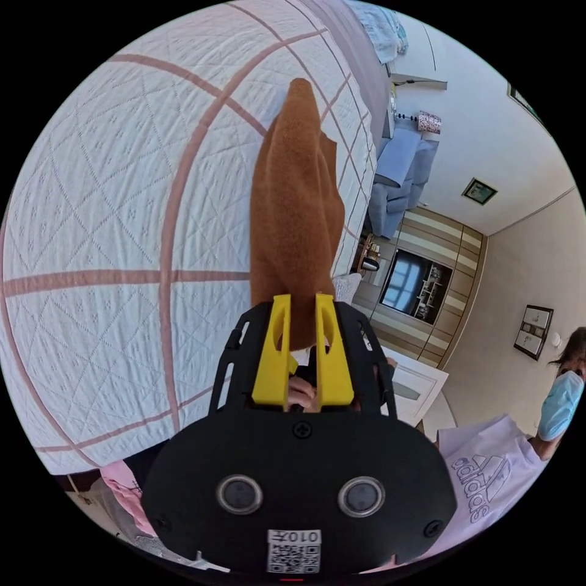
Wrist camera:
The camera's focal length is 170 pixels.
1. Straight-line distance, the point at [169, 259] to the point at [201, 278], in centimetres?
That's roughly 4.9 centimetres.
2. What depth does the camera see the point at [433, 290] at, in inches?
Its depth is about 122.7 inches.
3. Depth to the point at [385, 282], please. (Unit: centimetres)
It's roughly 339.9 centimetres from the lens.
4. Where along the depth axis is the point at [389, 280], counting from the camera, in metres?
Depth: 3.404 metres.
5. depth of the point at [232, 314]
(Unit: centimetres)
About 25.7 centimetres.
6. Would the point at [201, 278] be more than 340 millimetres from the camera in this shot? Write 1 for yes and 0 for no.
0
